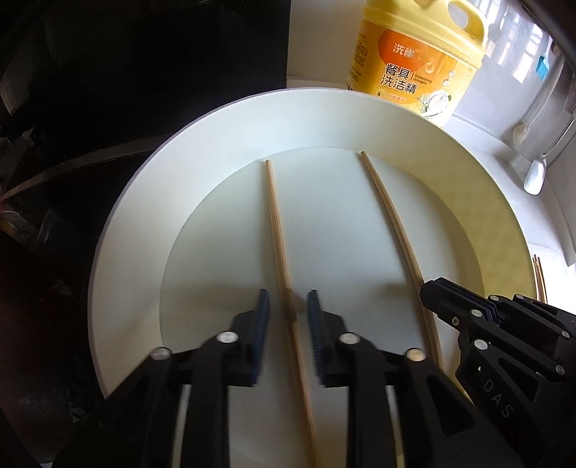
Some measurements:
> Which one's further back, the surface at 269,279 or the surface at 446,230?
The surface at 446,230.
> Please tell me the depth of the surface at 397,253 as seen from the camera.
Around 147mm.
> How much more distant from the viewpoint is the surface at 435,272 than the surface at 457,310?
Around 53mm.
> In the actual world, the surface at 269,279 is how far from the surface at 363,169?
Around 121mm.
